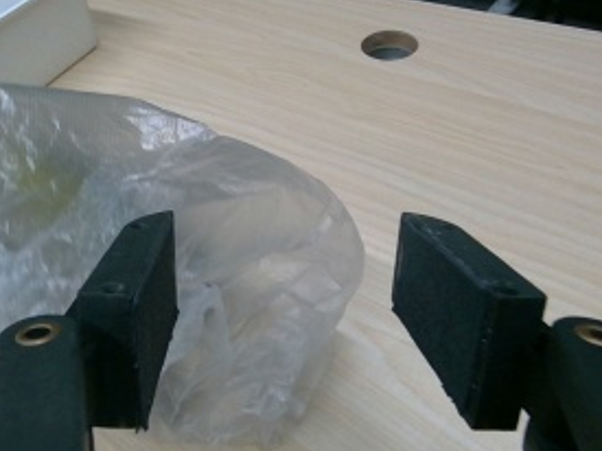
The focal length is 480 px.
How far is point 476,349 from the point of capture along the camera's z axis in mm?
77

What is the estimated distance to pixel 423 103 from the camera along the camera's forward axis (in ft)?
1.24

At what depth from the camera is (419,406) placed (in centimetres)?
23.7

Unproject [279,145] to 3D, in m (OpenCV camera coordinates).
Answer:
(-0.017, -0.060, 0.360)

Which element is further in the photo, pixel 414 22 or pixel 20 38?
pixel 414 22

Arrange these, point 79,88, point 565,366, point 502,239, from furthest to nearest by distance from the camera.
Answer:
1. point 79,88
2. point 502,239
3. point 565,366

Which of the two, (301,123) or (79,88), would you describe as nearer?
(301,123)

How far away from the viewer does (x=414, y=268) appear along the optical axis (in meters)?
0.10

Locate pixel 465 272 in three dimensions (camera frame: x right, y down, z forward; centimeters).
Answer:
(2.6, 0.8, 8.0)

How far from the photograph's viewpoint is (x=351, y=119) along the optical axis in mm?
373

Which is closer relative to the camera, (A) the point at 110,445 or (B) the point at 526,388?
(B) the point at 526,388

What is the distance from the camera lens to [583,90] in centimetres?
37.7

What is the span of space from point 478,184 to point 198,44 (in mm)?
297

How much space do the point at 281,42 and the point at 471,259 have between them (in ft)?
1.34

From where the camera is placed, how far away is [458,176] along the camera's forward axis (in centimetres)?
33.0

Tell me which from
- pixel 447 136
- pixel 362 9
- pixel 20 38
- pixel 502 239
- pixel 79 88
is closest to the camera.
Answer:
pixel 502 239

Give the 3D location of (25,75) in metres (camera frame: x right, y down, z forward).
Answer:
(-0.255, -0.139, 0.410)

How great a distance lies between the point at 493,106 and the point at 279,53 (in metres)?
0.19

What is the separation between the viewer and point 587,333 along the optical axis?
0.07 m

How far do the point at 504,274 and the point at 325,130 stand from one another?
0.30 metres

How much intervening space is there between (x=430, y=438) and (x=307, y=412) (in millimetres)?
57

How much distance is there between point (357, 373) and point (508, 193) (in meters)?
0.16

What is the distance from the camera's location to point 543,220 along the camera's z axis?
11.97 inches
